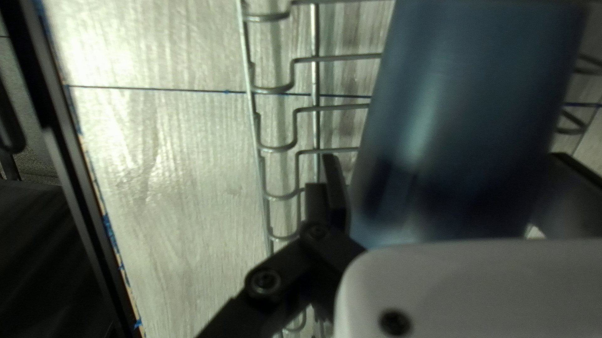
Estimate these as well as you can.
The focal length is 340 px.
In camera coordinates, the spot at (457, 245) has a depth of 8 cm.
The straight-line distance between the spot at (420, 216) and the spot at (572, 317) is 6 cm.
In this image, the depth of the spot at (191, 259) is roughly 26 cm.
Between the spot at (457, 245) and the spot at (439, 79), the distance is 6 cm.
